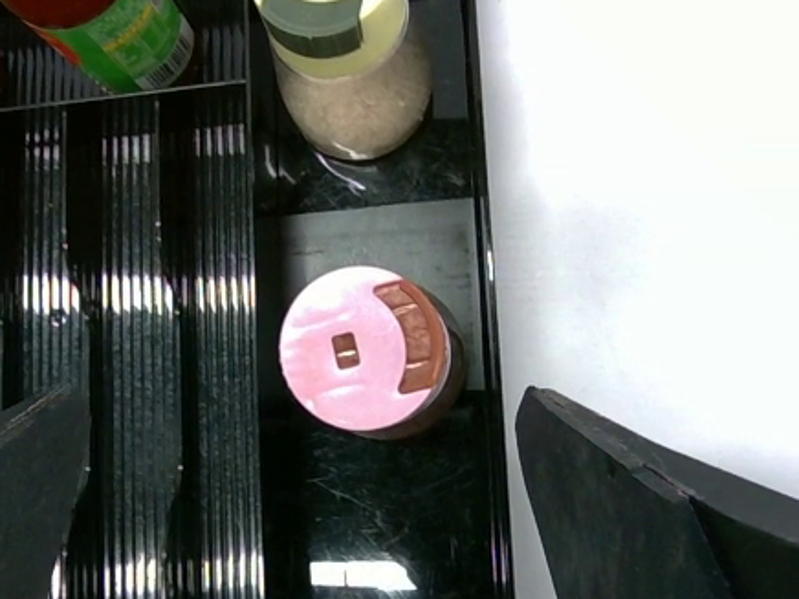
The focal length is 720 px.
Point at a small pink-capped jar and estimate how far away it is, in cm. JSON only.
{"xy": [371, 350], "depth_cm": 20.0}
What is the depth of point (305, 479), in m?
0.304
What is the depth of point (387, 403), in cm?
19.8
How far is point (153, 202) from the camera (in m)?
0.325
